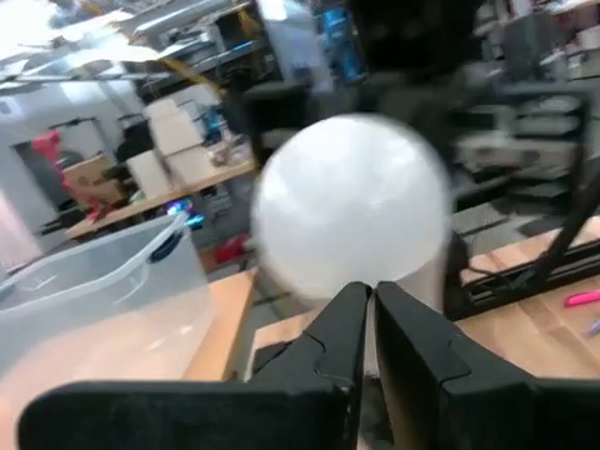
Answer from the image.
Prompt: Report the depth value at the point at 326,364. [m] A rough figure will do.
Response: 0.06 m

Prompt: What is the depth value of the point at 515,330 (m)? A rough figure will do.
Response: 0.60 m

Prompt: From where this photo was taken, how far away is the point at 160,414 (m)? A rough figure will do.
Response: 0.04 m

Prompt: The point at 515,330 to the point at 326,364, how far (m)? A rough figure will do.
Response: 0.65 m

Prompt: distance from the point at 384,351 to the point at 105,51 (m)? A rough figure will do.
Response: 6.25 m

